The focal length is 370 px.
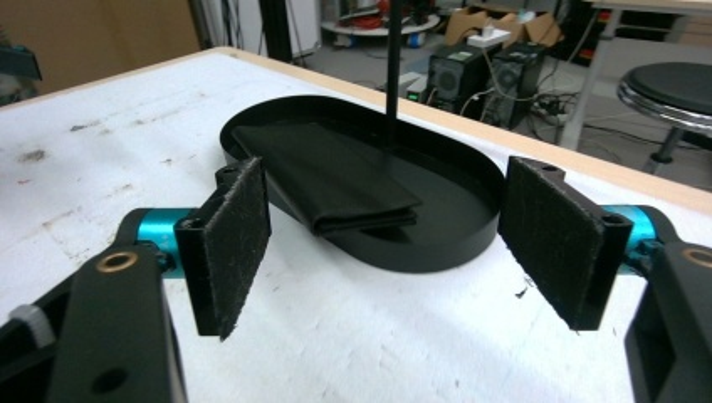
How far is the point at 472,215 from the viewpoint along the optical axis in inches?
12.16

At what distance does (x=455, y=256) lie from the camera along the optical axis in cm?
25.6

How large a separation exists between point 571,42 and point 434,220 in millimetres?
2660

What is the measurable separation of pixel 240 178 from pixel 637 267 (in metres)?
0.093

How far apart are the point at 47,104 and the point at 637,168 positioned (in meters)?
1.828

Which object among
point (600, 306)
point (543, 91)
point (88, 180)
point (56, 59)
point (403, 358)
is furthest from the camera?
point (543, 91)

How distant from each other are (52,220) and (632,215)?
0.403 metres

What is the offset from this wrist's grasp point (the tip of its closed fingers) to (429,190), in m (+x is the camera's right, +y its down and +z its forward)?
(0.058, -0.016, 0.223)

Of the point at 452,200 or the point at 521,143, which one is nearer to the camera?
the point at 452,200

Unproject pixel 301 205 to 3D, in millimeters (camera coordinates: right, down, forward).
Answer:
(-37, 3, 247)

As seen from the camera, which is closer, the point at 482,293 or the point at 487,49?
the point at 482,293

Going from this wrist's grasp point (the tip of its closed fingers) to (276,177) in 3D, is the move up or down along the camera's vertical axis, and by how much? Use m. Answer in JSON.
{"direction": "up", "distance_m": 0.025}

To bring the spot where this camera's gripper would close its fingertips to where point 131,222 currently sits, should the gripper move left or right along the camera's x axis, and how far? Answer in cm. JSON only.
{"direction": "left", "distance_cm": 6.1}

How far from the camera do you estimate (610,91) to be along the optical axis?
6.464 ft

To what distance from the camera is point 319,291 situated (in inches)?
9.92

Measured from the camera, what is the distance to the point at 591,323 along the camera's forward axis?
0.080 m

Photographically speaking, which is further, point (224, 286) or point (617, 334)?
point (617, 334)

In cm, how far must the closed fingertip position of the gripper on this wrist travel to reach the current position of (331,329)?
14.0

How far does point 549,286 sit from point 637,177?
348 mm

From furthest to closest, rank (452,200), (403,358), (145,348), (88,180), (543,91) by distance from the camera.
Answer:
(543,91) → (88,180) → (452,200) → (403,358) → (145,348)

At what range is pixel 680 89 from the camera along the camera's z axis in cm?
78.8

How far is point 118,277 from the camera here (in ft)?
0.211

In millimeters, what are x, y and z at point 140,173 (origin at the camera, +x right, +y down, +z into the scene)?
(-220, -28, 371)

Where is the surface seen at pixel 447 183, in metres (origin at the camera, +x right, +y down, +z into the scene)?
(0.086, -0.016, 0.343)

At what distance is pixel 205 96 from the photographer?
0.522 metres

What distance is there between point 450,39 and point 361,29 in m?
0.697

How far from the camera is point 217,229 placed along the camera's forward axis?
77mm
